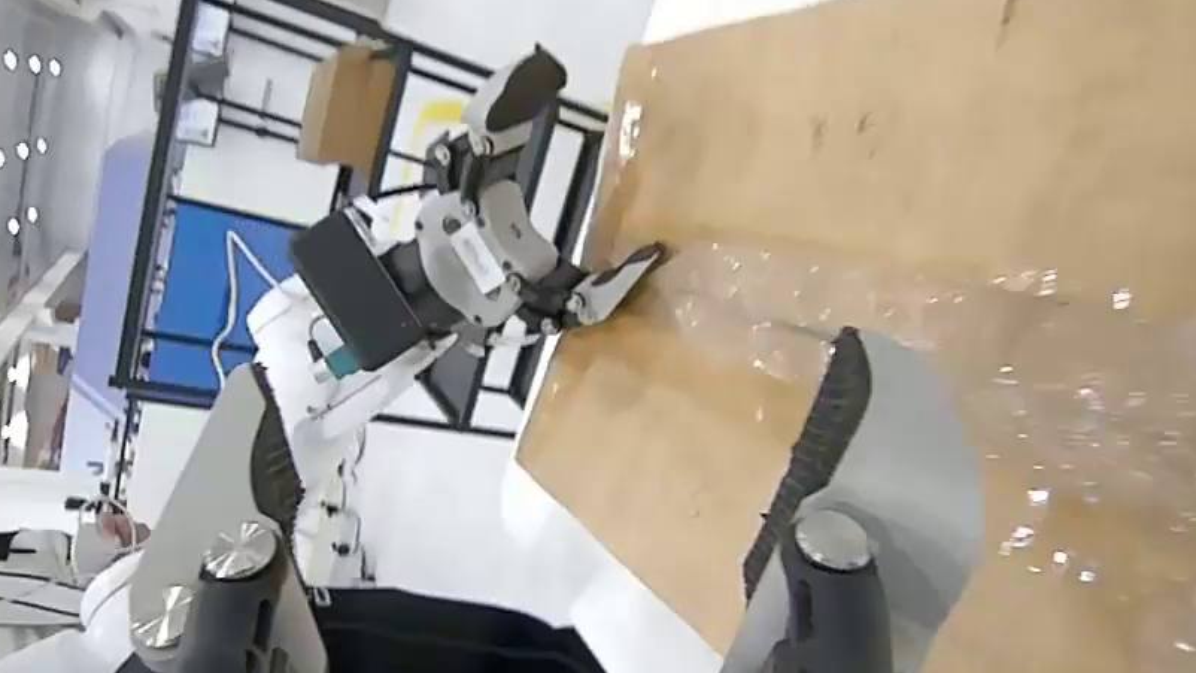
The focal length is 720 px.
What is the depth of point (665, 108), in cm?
34.5
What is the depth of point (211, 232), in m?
3.357
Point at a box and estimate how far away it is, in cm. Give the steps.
Position in the image: (351, 93)
Edges: (338, 162), (361, 40)
Size in the image = √((361 - 338)² + (162 - 40)²) = 124 px
Physical size ≈ 23.5 cm
Distance = focal length × physical size / size in the image = 720 × 23.5 / 124 = 136.5 cm
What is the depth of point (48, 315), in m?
5.583
